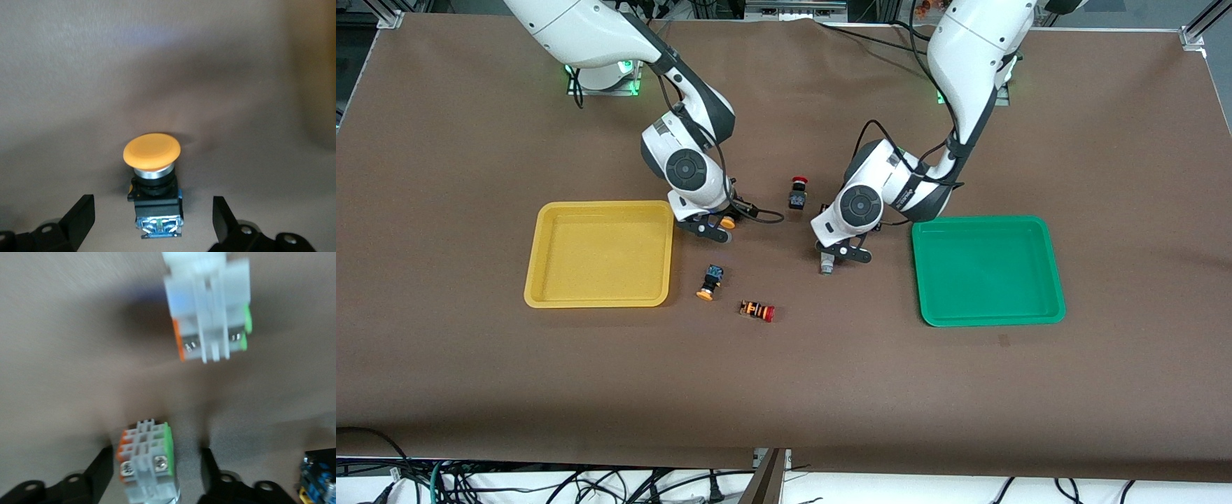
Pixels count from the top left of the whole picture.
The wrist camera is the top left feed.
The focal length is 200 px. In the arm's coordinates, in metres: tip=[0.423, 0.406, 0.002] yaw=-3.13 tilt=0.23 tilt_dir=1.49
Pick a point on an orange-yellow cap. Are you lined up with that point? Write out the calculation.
Orange-yellow cap: pixel (152, 149)
Going straight down, the gripper lands at: (156, 200)
Offset right in the image ~ 0.001 m
Offset up in the image ~ 0.050 m
Image right, in the arm's axes = (cos(yaw), sin(yaw)) = (cos(-3.13), sin(-3.13)) = (-1.000, -0.012)
Image up, in the arm's axes = (-sin(yaw), cos(yaw)) = (0.012, -1.000)
Move = offset right * image right + offset up * image up = 0.001 * (-1.000, -0.012) + 0.050 * (0.012, -1.000) = (0.000, -0.050) m
Target = tip + move = (0.423, 0.406) + (0.000, -0.050) = (0.423, 0.356) m
Distance to move = sqrt(0.000**2 + (-0.050)**2) = 0.050 m
Lined up (within 0.02 m)? 0.050 >= 0.02, so no
